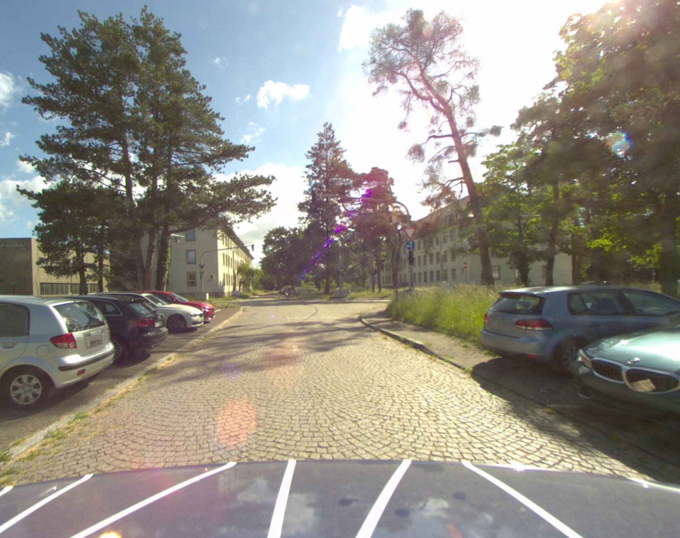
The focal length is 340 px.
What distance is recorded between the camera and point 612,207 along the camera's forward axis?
21138 mm

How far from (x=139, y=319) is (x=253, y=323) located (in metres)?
9.01

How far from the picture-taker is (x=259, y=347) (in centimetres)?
923

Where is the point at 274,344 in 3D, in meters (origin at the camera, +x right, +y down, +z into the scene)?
(-2.00, 2.21, 9.74)

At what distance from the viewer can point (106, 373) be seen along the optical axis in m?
5.06

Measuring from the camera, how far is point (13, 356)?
375cm

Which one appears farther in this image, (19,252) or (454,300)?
(19,252)

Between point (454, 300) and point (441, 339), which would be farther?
point (454, 300)

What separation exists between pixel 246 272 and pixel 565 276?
5774cm

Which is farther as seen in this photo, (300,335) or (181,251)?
(181,251)

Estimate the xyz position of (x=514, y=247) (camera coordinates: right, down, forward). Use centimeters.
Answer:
(1330, -158, 2890)

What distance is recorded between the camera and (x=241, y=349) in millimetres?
8969

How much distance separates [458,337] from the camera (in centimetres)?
963

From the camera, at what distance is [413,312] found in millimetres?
14103

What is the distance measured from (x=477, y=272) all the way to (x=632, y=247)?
3683 centimetres

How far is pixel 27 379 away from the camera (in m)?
3.74

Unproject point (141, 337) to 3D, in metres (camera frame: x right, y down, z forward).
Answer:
(-4.19, 1.42, 6.55)

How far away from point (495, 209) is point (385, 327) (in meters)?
25.5

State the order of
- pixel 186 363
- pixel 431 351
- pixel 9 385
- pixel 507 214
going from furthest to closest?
pixel 507 214, pixel 431 351, pixel 186 363, pixel 9 385

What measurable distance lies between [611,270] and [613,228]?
82762 millimetres

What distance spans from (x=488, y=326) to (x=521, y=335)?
97 centimetres

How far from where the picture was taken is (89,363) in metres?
4.54

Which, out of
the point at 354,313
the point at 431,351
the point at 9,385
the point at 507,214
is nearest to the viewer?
the point at 9,385
